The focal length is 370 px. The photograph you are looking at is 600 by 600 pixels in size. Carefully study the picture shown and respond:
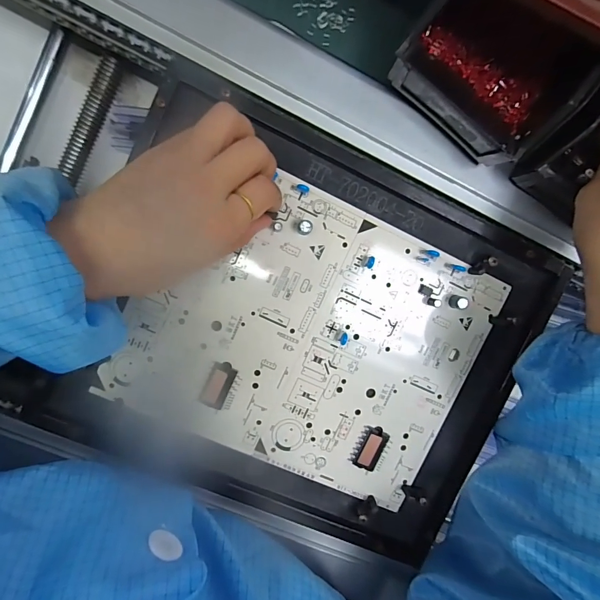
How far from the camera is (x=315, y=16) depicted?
0.255 meters

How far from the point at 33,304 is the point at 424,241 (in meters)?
0.247

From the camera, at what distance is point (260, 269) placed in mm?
273

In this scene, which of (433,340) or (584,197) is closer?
(584,197)

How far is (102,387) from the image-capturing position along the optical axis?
0.898 ft

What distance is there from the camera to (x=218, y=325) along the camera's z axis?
27.7cm

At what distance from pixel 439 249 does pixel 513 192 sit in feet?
0.220

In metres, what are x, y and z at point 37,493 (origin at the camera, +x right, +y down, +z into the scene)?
(-0.138, 0.102, 0.193)

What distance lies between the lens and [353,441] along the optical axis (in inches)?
11.64

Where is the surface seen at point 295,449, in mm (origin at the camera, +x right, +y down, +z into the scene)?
(-4, 119, 293)

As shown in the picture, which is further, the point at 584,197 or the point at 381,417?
the point at 381,417

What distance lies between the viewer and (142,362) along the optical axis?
0.276 metres

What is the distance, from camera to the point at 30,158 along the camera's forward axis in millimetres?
352

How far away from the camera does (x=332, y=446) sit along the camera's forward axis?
11.61 inches

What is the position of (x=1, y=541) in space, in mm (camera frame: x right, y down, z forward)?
(-136, 110, 167)

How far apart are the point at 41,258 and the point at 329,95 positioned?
21.0 centimetres

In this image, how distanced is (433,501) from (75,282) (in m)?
0.309

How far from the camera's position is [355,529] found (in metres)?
0.299

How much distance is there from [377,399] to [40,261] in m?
0.240

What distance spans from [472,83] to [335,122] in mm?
97
